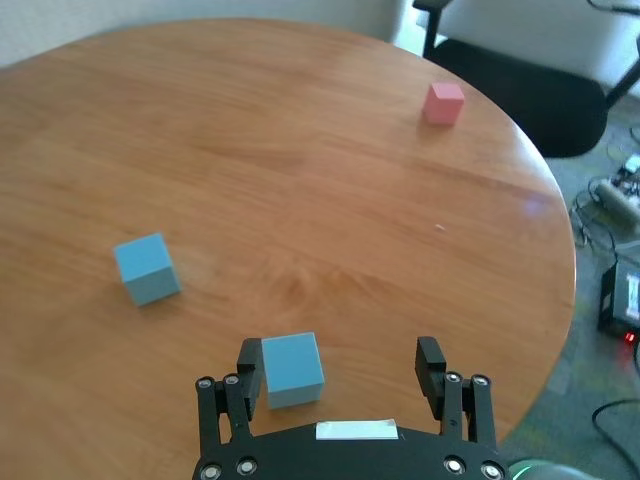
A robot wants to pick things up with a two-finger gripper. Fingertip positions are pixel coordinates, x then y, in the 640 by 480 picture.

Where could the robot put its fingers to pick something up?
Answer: [[111, 291], [189, 263]]

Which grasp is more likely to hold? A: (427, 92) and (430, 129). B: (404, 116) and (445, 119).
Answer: A

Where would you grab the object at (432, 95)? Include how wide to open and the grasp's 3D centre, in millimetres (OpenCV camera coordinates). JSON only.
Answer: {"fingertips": [[416, 111], [463, 112]], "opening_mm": 52, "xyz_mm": [134, -142, 417]}

